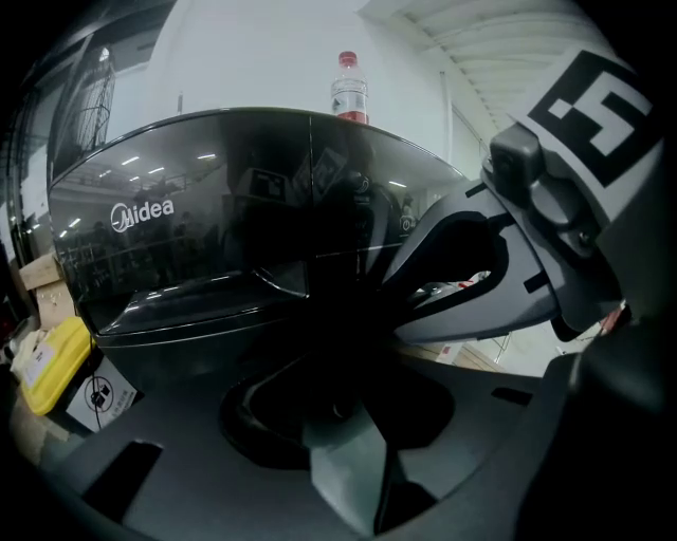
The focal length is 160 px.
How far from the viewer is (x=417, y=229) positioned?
11.7cm

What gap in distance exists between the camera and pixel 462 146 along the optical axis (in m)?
1.491

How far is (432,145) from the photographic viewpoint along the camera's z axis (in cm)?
108.9

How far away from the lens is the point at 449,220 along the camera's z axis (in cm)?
9.7

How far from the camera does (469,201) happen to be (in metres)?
0.085

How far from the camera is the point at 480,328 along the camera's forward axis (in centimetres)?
6.1
